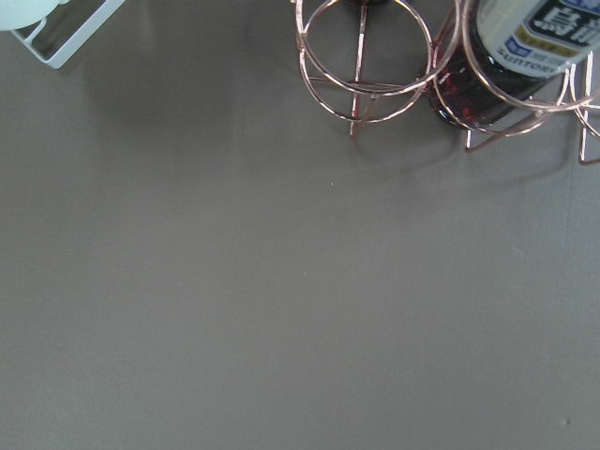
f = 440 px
Q1. What's the distance to the spot at (598, 377) from the camera position?
A1. About 341 mm

Q2. Checking: how far is the spot at (64, 201) from the spot at (30, 183)?
A2. About 32 mm

Q3. What's the range from the camera to the spot at (462, 263)?
A3. About 345 mm

Q4. Could you tell me how far apart the spot at (462, 263) and the spot at (598, 377) really are?
A4. About 139 mm

Q5. Estimate how far the spot at (475, 220) lies from the spot at (148, 292) in the physical scene.
A5. About 267 mm

Q6. Looking at this photo, what's the depth of the spot at (475, 220)?
A6. About 345 mm

Q7. the spot at (365, 30) further than 250 mm from cam
True or false?
A7. True

